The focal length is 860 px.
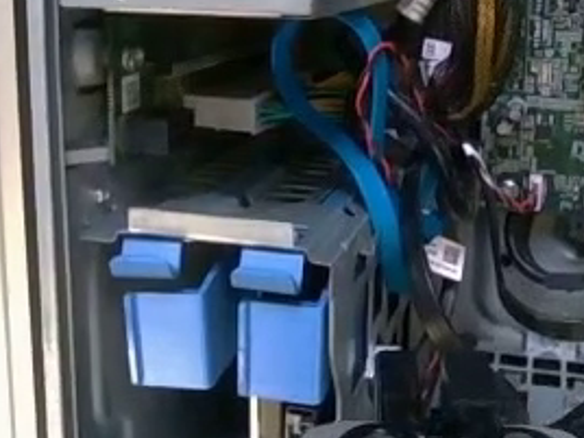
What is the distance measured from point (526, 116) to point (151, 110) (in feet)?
0.49

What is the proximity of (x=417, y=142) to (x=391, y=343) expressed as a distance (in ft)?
0.23

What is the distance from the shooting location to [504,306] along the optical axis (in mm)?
347

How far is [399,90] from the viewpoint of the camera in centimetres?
25.4

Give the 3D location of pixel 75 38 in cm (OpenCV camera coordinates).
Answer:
(-5.5, -4.6, 21.9)

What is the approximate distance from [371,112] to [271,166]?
36 millimetres

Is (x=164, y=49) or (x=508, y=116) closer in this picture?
(x=164, y=49)

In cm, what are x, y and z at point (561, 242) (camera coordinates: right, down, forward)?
(10.6, 0.9, 33.6)

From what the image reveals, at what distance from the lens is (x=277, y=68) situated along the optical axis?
0.874 ft

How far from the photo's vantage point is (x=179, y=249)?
0.727ft

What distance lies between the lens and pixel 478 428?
0.13 metres

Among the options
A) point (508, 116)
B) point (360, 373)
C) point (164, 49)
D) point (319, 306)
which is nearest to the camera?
point (319, 306)

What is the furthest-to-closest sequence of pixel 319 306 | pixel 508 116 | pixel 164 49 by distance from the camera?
pixel 508 116, pixel 164 49, pixel 319 306

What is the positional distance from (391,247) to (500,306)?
4.51 inches

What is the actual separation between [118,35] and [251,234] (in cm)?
6.4

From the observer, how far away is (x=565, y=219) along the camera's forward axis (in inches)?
13.16

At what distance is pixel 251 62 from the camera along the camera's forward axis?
0.29 metres

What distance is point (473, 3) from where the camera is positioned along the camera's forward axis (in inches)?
9.27

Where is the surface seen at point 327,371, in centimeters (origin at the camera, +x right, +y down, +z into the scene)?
(0.9, 3.8, 22.4)

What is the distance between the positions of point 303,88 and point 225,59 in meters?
0.03

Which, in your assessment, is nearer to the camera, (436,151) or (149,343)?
(149,343)

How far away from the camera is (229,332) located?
0.24 meters
